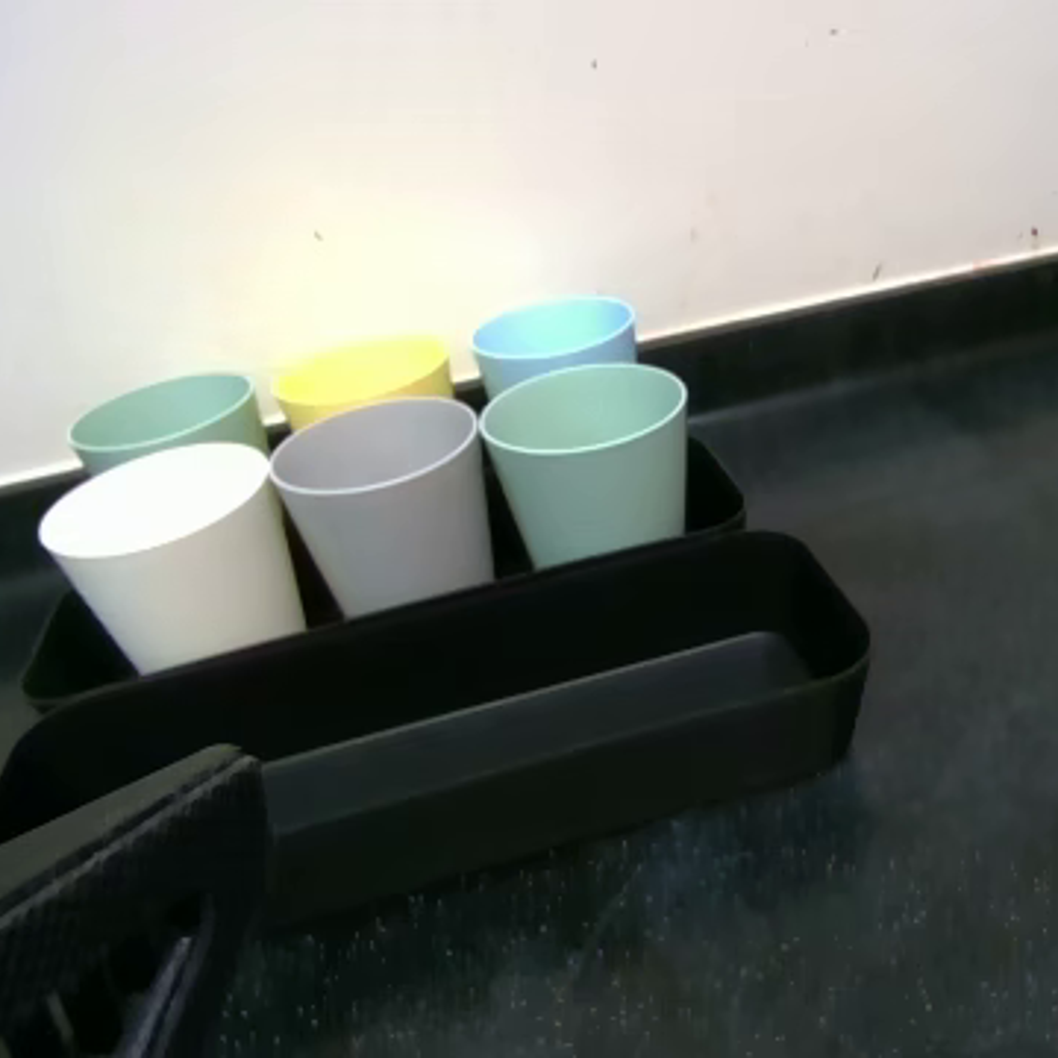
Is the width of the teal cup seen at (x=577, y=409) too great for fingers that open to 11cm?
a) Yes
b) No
b
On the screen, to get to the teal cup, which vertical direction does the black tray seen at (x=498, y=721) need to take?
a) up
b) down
a
